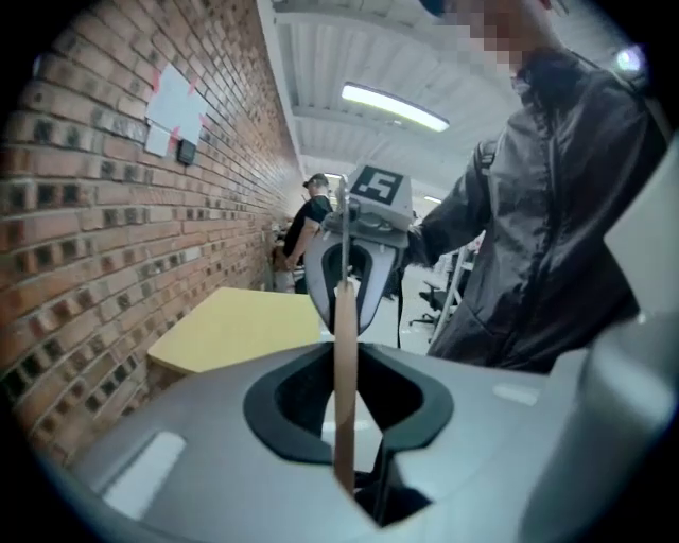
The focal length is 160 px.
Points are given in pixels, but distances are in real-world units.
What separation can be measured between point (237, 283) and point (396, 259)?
47.49 inches

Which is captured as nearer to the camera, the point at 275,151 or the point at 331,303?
the point at 331,303

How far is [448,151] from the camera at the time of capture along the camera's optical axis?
204.3 cm

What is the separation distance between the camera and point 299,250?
125.8 centimetres

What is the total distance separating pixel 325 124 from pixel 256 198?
1.927 metres

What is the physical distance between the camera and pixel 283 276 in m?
2.097

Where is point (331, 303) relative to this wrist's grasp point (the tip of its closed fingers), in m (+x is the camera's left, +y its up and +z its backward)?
(0.017, 0.022, -0.025)

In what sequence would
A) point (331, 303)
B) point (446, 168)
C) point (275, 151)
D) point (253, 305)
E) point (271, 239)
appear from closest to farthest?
point (331, 303), point (253, 305), point (275, 151), point (271, 239), point (446, 168)

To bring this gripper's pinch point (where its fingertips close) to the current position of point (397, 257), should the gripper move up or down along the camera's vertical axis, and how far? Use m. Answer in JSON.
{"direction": "up", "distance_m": 0.065}

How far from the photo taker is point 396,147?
96.16 inches

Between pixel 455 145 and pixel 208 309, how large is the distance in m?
3.524

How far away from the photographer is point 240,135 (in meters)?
0.712

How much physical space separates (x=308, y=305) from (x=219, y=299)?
475 mm

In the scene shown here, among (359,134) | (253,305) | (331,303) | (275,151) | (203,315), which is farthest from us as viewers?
(359,134)

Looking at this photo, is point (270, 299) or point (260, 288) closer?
point (270, 299)

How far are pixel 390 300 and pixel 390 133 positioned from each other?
2627mm

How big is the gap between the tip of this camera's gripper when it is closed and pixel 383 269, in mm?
77

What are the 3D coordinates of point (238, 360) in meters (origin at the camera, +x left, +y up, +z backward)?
(0.318, -0.285, -0.400)

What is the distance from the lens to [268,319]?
2.069 feet

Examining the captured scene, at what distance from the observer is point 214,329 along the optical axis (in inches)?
19.62

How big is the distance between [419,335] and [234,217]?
2121mm

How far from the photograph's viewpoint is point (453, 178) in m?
2.942

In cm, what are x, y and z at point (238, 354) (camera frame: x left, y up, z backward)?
(33.0, -27.8, -41.8)

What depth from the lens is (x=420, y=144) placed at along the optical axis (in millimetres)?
1974

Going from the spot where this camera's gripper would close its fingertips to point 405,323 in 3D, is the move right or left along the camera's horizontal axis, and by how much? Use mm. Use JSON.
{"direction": "right", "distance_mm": 822}

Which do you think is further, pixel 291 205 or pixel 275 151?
pixel 291 205

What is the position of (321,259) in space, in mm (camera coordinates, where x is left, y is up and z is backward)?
(20, 9, -164)
